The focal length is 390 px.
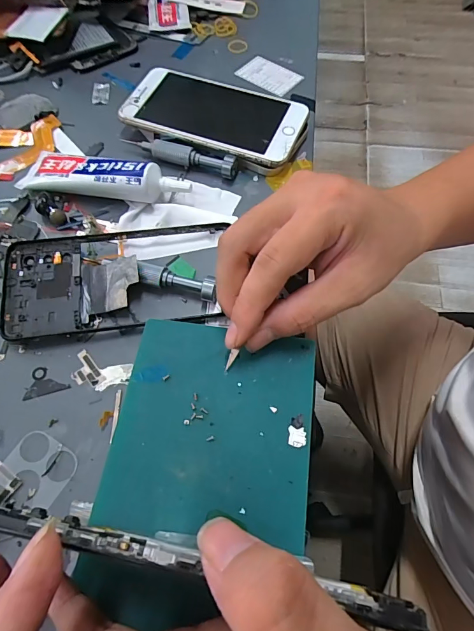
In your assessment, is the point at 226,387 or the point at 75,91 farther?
the point at 75,91

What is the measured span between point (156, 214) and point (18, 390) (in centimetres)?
15.8

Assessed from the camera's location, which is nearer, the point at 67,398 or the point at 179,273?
the point at 67,398

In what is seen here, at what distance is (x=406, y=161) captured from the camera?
135.9 cm

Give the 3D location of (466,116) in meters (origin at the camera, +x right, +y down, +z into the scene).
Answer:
(0.863, -0.751, 1.448)

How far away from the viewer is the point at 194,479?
20.1cm

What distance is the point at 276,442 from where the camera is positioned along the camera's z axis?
210 mm

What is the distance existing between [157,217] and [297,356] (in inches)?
6.12

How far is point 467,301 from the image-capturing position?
1.09 meters

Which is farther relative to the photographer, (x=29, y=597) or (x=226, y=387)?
(x=226, y=387)

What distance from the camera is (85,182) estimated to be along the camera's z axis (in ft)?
0.98

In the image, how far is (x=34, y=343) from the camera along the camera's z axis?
0.834 feet

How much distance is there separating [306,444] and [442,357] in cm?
34.0

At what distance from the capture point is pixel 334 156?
54.90 inches

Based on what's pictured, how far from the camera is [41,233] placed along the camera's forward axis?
0.30m

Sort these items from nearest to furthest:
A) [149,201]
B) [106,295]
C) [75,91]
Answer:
[106,295] < [149,201] < [75,91]

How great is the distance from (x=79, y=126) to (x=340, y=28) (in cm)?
201.1

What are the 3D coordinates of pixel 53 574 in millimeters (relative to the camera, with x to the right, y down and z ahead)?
(-52, 74, 110)

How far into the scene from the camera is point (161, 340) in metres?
0.24

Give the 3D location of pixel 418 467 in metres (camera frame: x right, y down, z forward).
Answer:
(0.191, 0.161, 0.406)

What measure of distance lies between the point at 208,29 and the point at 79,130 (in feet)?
0.66

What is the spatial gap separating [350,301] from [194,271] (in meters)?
0.12

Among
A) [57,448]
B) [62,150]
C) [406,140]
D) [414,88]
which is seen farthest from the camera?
[414,88]
